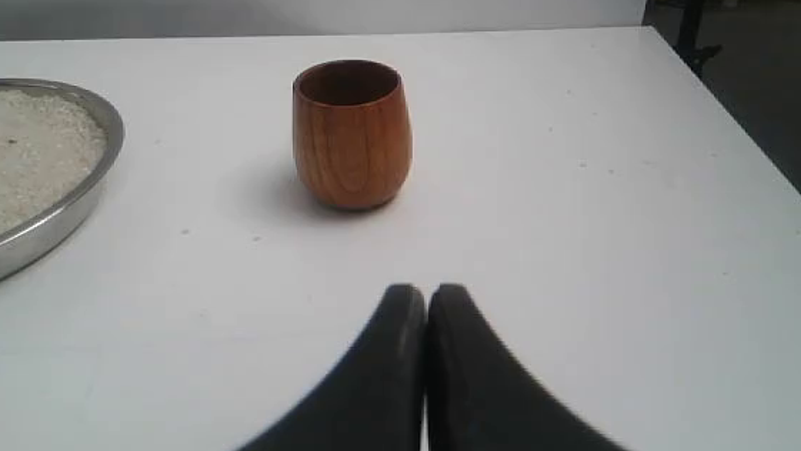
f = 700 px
Guess how far the rice is from the lens. Report lengths in inches. Round it. Answer in a sentence.
=> Along the camera's viewing axis, the rice is 19 inches out.
With the gripper opened to 4 inches, will the wooden cup fit between the fingers? Return a boolean.
=> true
Camera-to-wooden cup range? Report lengths in inches. Round it. Answer in a sentence.
=> In camera coordinates, the wooden cup has a depth of 16 inches.
